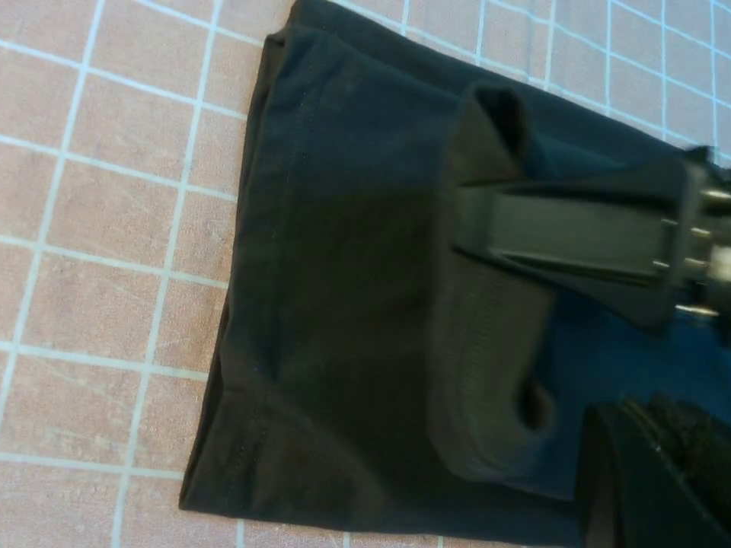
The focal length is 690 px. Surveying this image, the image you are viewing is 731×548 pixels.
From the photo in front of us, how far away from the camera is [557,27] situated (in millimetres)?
434

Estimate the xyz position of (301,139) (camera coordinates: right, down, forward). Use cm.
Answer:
(-3.1, -6.6, 33.8)

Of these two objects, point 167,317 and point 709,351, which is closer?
point 167,317

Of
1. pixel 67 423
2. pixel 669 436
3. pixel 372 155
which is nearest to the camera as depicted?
pixel 669 436

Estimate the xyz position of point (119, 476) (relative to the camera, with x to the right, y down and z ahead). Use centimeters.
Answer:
(-9.8, 8.0, 27.6)

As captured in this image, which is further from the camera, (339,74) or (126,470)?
(339,74)

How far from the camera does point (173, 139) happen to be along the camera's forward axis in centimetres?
31.8

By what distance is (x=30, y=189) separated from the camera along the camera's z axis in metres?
0.289

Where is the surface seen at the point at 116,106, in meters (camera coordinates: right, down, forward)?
(-0.111, -0.075, 0.312)

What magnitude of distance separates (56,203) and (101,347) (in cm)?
6.3

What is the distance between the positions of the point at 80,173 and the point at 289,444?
14.7 centimetres

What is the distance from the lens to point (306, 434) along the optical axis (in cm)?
30.4

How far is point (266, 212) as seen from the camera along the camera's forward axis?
1.061 feet

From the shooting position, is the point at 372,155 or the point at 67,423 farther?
the point at 372,155

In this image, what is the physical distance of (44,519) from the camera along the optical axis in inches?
10.34

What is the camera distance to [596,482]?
0.347 feet

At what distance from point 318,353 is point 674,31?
1.155 ft

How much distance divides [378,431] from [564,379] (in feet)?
0.377

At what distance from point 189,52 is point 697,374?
0.335 meters

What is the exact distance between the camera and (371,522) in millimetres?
308

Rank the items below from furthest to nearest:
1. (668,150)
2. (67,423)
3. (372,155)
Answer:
(668,150), (372,155), (67,423)

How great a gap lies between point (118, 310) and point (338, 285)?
0.322 ft

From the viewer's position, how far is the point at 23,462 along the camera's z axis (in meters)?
0.265
